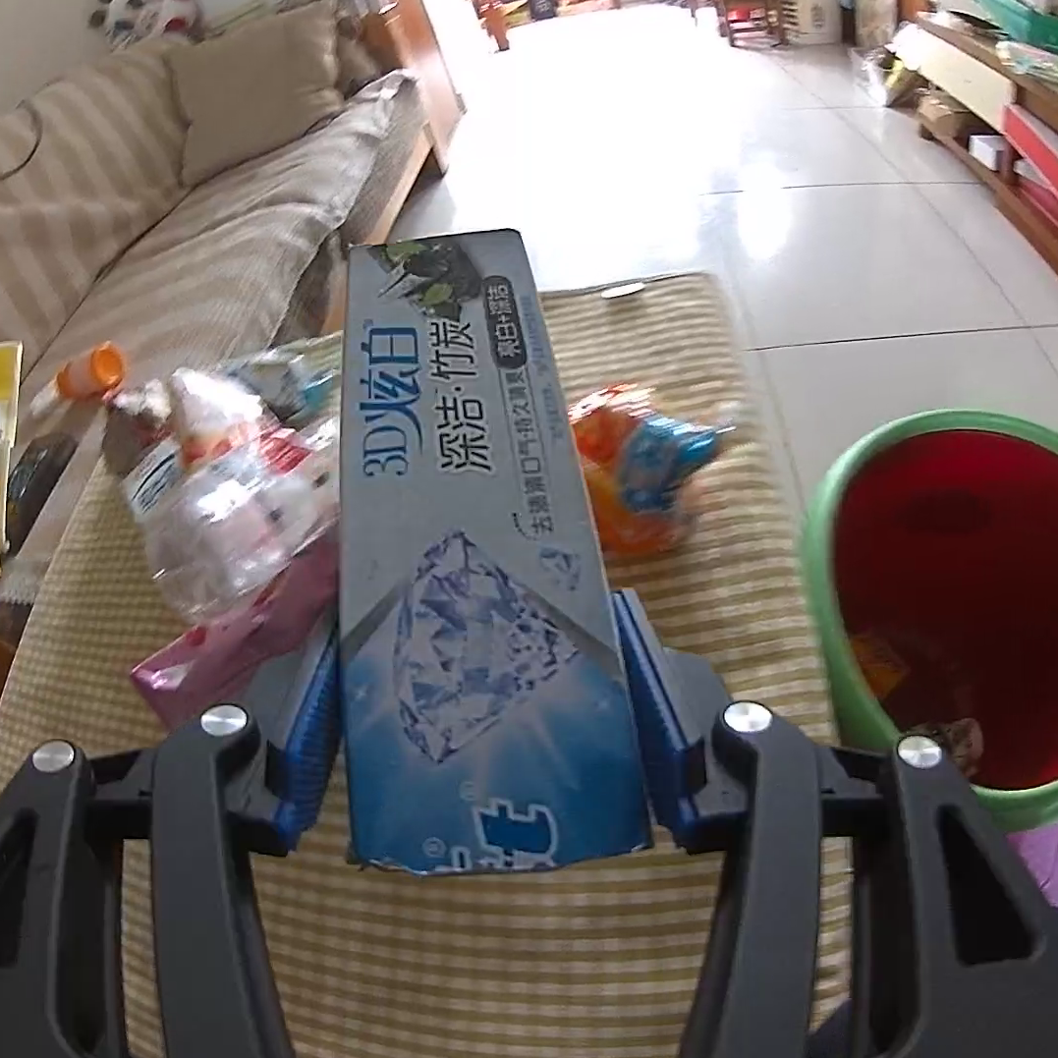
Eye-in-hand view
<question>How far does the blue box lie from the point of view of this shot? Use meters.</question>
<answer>0.110</answer>
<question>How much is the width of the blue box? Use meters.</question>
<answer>0.047</answer>
